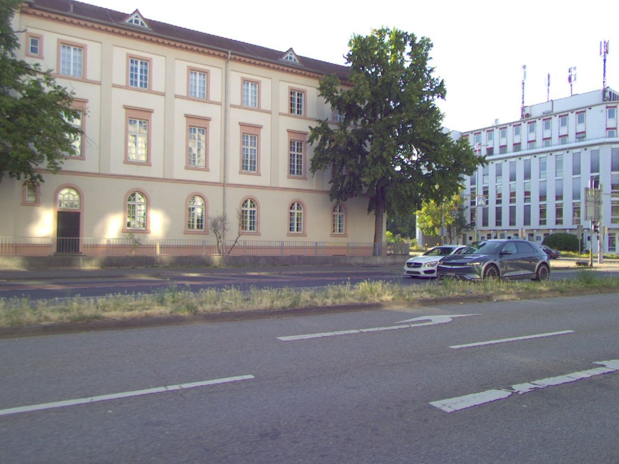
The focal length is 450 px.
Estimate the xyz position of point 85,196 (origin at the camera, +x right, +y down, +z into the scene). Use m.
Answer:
(-12.24, -1.86, 23.86)

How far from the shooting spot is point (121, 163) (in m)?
24.9

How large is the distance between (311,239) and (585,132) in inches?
2277

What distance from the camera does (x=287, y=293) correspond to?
935cm

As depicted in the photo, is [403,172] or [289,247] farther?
[289,247]

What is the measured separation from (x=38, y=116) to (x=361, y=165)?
52.4 feet

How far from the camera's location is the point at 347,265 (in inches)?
988

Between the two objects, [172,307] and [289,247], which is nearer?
[172,307]

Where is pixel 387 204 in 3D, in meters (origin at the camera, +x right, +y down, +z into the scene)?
(5.07, -1.71, 29.92)

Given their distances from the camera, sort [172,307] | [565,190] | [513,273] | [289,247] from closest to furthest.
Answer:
[172,307] → [513,273] → [289,247] → [565,190]

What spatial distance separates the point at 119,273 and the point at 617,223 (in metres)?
70.7

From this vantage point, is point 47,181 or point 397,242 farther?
point 397,242

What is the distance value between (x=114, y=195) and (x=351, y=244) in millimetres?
16740

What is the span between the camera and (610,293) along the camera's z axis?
43.7 ft

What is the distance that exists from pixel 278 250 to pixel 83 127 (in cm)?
1368

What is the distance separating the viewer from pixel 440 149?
2813 centimetres

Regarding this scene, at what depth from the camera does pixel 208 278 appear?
16.7 m

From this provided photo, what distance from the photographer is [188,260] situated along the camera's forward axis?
22697 mm

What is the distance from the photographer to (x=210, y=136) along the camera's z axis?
27.8 metres

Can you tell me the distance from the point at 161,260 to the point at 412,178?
15.6m

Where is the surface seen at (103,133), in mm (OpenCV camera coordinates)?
(-11458, -5246, 24398)

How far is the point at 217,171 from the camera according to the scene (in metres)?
28.0

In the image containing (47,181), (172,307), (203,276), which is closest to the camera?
(172,307)
